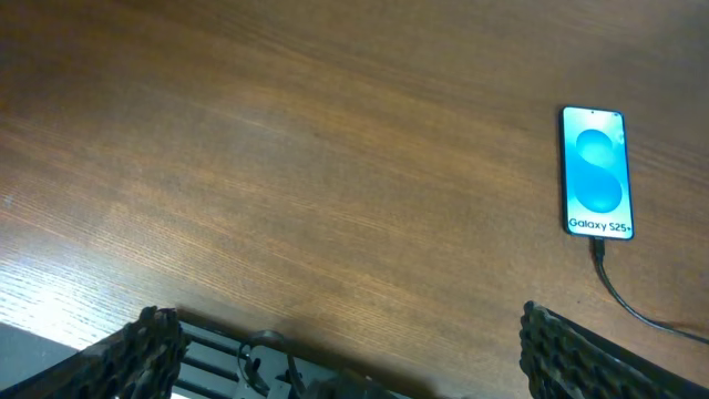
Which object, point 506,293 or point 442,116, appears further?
point 442,116

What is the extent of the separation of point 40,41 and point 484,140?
1.793 ft

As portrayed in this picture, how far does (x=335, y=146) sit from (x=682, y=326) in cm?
42.3

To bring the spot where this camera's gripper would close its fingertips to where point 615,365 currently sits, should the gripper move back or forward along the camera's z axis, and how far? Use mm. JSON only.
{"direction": "back", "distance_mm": 30}

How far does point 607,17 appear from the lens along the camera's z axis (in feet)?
1.572

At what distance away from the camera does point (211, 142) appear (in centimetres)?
40.8

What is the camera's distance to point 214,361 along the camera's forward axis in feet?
1.132

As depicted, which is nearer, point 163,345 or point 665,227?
point 163,345

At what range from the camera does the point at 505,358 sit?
0.365 metres

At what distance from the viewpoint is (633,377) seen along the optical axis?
0.200 feet

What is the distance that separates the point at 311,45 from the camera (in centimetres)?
44.6

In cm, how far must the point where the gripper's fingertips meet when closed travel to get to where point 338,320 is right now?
28.6

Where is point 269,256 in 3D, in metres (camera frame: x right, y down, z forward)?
(-0.090, 0.059, 0.380)

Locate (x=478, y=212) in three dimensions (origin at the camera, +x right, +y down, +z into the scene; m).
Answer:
(0.137, 0.013, 0.402)

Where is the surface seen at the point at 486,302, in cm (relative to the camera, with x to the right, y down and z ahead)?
(13.9, 10.7, 37.8)

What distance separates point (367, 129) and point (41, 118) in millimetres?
373

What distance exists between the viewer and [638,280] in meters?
0.391

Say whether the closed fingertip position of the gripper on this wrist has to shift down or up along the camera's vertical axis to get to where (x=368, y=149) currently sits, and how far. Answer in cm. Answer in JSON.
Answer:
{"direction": "up", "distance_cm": 9.3}

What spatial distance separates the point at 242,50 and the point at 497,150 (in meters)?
0.332

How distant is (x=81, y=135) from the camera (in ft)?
1.324

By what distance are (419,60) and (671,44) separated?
34.2 cm

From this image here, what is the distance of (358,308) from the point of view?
0.370 m

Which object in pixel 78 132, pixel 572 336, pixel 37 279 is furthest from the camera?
pixel 78 132

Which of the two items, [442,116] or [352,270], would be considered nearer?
[352,270]

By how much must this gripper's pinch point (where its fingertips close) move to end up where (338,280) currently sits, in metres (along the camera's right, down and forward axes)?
(-0.016, 0.050, 0.281)

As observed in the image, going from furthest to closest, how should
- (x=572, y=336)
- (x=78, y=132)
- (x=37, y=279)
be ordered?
(x=78, y=132) > (x=37, y=279) > (x=572, y=336)

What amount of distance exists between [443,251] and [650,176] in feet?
0.888
